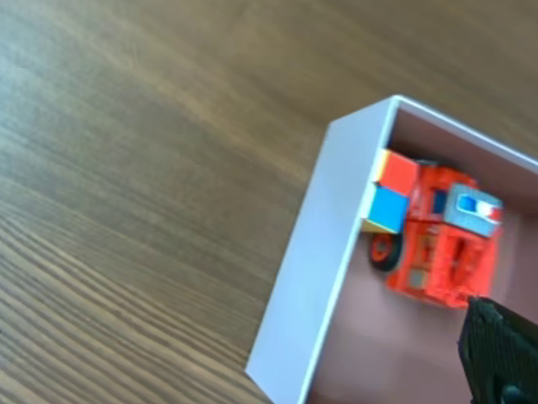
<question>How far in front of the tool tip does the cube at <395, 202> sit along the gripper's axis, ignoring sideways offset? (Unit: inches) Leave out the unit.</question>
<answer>8.2</answer>
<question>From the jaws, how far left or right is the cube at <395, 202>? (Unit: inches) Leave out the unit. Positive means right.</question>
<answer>4.4</answer>
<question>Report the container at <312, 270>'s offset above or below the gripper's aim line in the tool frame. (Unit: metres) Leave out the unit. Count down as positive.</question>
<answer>0.128</answer>
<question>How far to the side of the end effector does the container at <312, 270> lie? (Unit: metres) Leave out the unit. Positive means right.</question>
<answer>0.051</answer>
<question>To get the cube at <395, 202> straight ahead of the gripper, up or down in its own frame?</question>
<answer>down</answer>
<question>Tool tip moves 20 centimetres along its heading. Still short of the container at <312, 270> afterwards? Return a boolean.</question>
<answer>False</answer>
